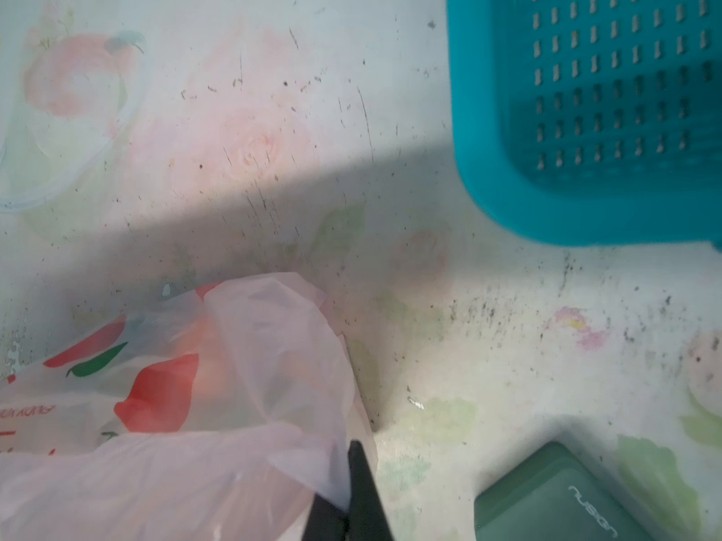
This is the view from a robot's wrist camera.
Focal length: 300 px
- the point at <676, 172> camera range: 168 mm
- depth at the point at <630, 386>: 172 mm
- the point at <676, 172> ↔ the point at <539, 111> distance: 72 mm
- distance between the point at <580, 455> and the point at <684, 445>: 48 mm
